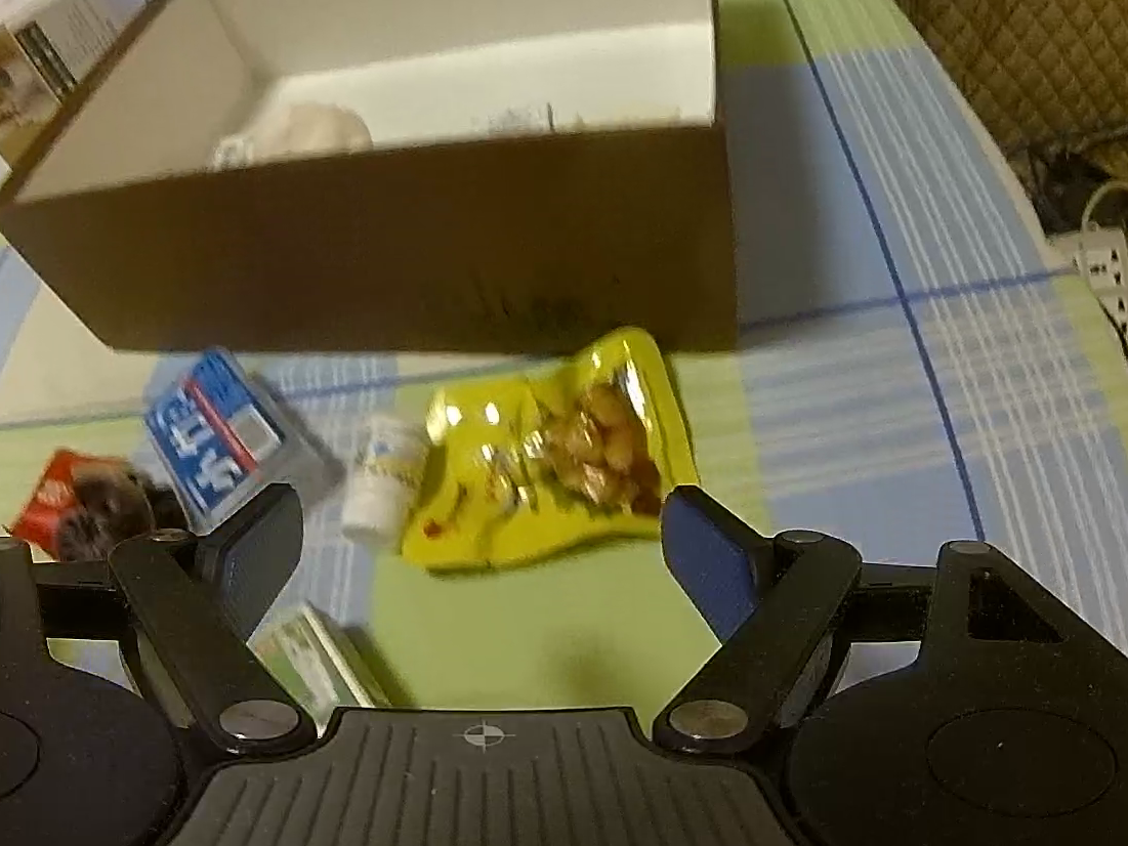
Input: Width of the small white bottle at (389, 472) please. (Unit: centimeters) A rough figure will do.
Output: roughly 3 centimeters
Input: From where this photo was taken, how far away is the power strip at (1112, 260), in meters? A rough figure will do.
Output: roughly 0.48 meters
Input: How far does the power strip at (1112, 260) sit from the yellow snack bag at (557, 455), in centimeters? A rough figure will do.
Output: roughly 55 centimeters
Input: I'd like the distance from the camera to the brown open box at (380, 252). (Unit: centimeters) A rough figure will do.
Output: roughly 29 centimeters
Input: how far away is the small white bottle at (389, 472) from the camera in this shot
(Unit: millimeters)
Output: roughly 280 millimeters
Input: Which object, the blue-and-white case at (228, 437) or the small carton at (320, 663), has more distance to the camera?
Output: the blue-and-white case
